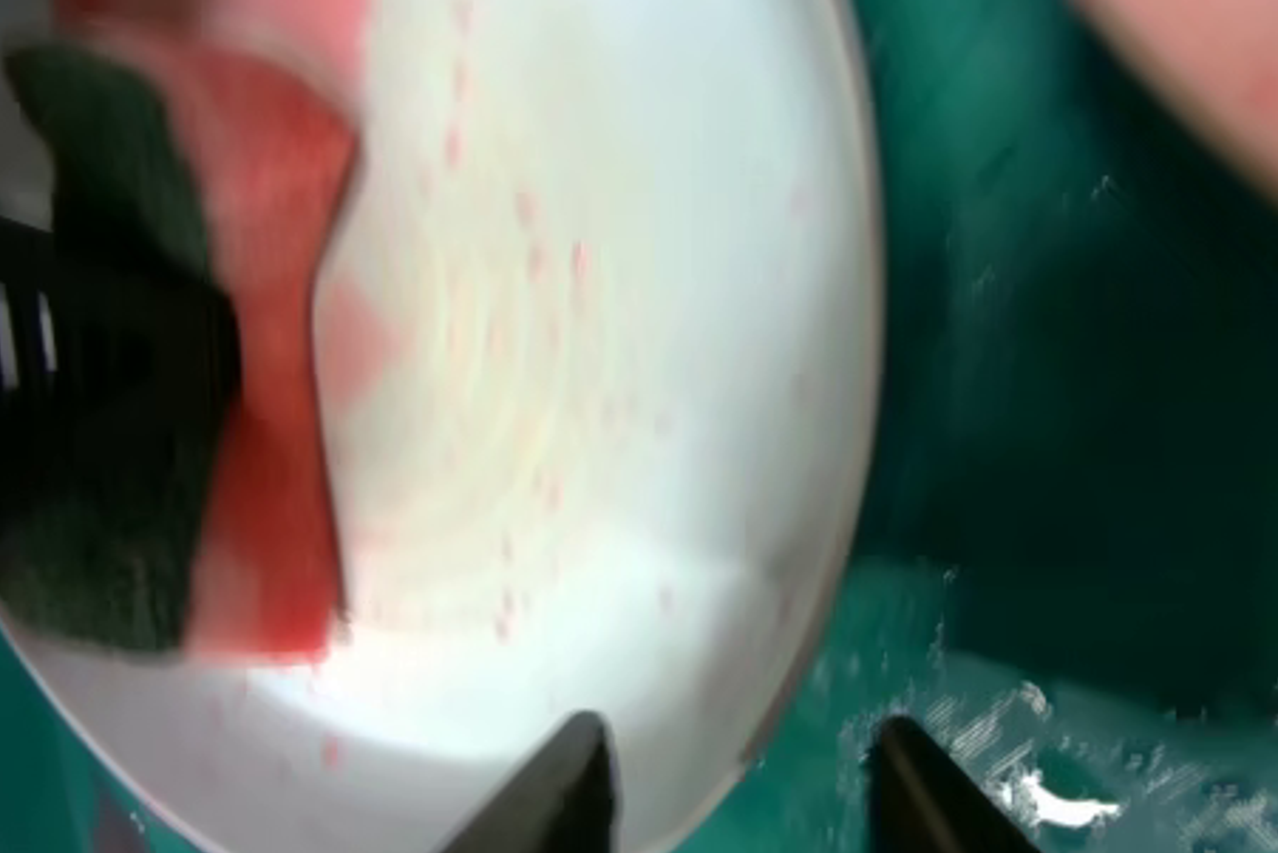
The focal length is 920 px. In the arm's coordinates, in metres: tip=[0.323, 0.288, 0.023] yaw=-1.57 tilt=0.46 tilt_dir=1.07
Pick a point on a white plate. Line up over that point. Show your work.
White plate: pixel (604, 446)
Spot straight below the gripper: (821, 655)
Gap right in the picture ≈ -0.032 m
Gap up in the picture ≈ 0.024 m
Picture right, in the arm's axes = (cos(yaw), sin(yaw)) = (cos(-1.57), sin(-1.57)) = (0.001, -1.000)
Picture up, in the arm's axes = (-sin(yaw), cos(yaw)) = (1.000, 0.001)
Move = gap right × picture right + gap up × picture up = -0.032 × (0.001, -1.000) + 0.024 × (1.000, 0.001) = (0.024, 0.032) m
Target = tip + move = (0.323, 0.288) + (0.024, 0.032) = (0.347, 0.320) m
Length of the move = √(0.024² + 0.032²) = 0.040 m
Lined up before moving (within 0.02 m)? 0.040 ≥ 0.02, so no
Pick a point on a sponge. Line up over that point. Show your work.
Sponge: pixel (168, 559)
Spot straight below the gripper: (821, 655)
Gap right in the picture ≈ -0.100 m
Gap up in the picture ≈ 0.003 m
Picture right, in the arm's axes = (cos(yaw), sin(yaw)) = (cos(-1.57), sin(-1.57)) = (0.001, -1.000)
Picture up, in the arm's axes = (-sin(yaw), cos(yaw)) = (1.000, 0.001)
Move = gap right × picture right + gap up × picture up = -0.100 × (0.001, -1.000) + 0.003 × (1.000, 0.001) = (0.003, 0.100) m
Target = tip + move = (0.323, 0.288) + (0.003, 0.100) = (0.326, 0.388) m
Length of the move = √(0.003² + 0.100²) = 0.100 m
Lined up before moving (within 0.02 m)? 0.100 ≥ 0.02, so no
